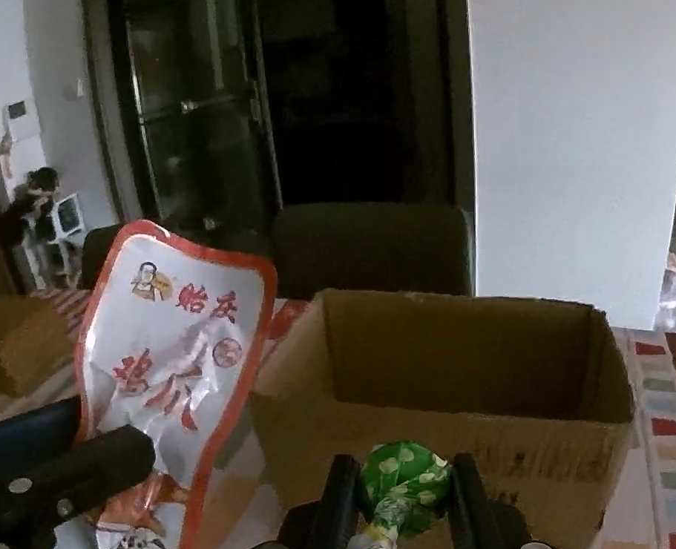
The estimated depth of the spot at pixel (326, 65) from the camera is 149 centimetres.
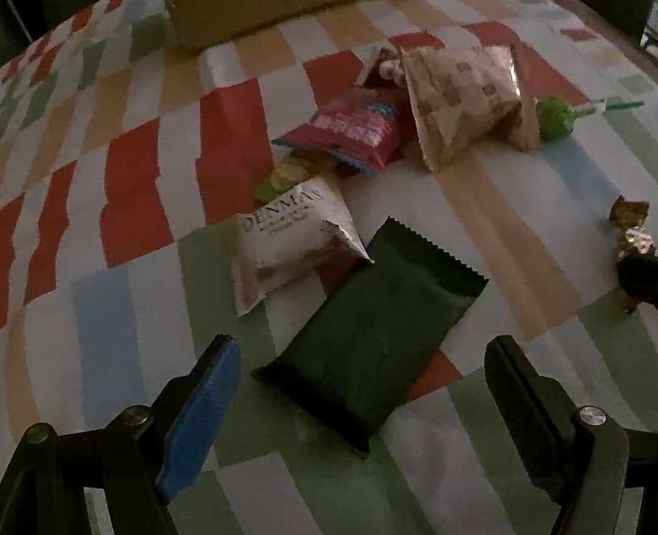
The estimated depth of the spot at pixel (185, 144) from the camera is 22 centimetres.
